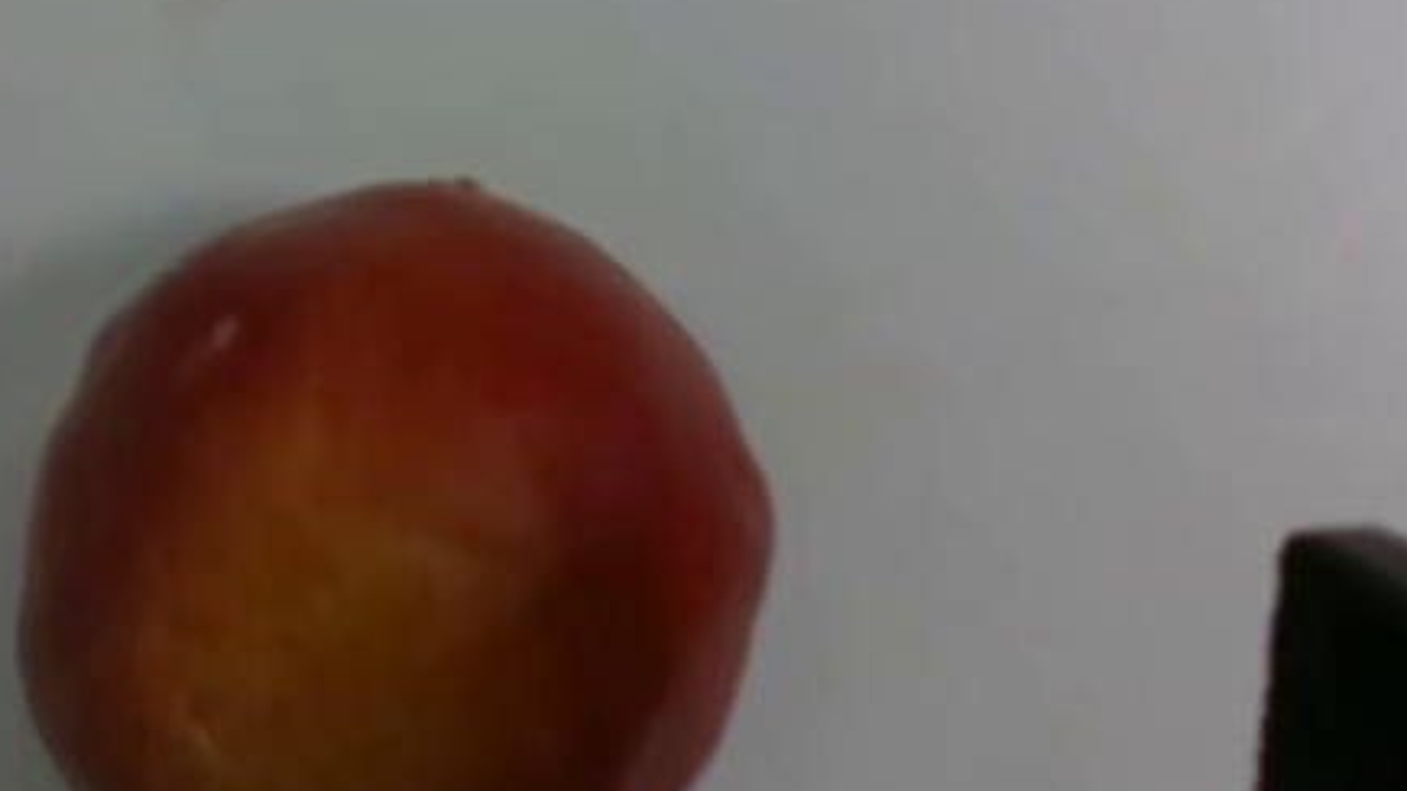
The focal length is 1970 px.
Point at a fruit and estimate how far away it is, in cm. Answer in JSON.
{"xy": [397, 568], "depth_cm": 17.3}
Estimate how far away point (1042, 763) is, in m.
0.233
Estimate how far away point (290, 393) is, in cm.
17.7
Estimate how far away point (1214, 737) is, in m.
0.232
